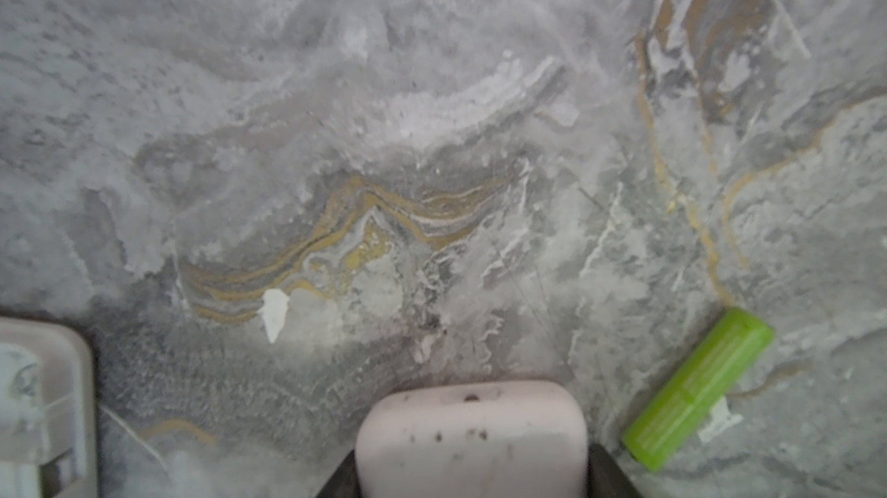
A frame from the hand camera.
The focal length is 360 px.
[request] Check whether the end effector's approach axis comes within 3 cm of the green battery at pixel (739, 336). Format: JSON
[reply] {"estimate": false}
[request] What is the depth gap between the gripper fingertips and the green battery at pixel (739, 336), along the approach direction only? [centimeters] Format: JSON
[reply] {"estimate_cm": 0.7}
